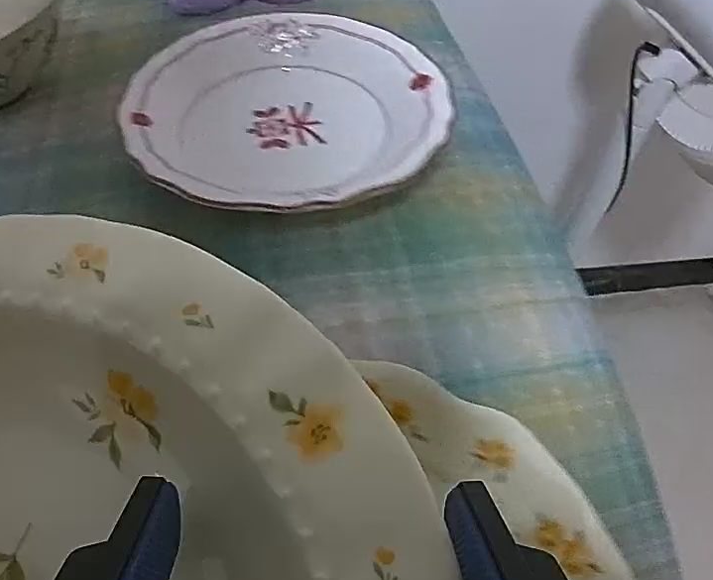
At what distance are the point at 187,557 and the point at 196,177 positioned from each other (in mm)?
210

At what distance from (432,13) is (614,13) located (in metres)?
0.357

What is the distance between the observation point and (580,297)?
0.278 metres

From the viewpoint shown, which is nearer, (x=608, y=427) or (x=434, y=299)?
(x=608, y=427)

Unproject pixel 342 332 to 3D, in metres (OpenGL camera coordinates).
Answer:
(-0.006, -0.018, -0.258)

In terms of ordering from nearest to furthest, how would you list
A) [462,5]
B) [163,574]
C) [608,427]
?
[163,574], [608,427], [462,5]

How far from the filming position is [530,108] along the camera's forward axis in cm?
75.4

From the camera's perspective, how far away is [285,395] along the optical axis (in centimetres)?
11.2

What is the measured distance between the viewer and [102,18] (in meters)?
0.419

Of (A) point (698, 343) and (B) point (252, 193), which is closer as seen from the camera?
(B) point (252, 193)

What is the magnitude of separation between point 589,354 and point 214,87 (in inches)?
10.01

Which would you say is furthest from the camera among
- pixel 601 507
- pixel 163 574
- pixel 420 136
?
pixel 420 136

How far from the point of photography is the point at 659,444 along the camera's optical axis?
3.287 feet

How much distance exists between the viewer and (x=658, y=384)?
1.074 metres

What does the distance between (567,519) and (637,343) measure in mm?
1070

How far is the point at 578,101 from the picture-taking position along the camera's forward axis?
2.473 feet

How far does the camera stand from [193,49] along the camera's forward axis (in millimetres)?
337

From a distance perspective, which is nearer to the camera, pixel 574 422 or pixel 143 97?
pixel 574 422

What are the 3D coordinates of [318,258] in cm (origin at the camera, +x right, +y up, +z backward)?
(-1.7, 1.5, -28.2)

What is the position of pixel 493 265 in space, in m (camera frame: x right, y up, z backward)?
(0.065, 0.012, -0.285)

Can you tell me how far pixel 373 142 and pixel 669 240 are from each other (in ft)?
3.174

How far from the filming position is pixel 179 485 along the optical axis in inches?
4.64

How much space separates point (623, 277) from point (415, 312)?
1.021m
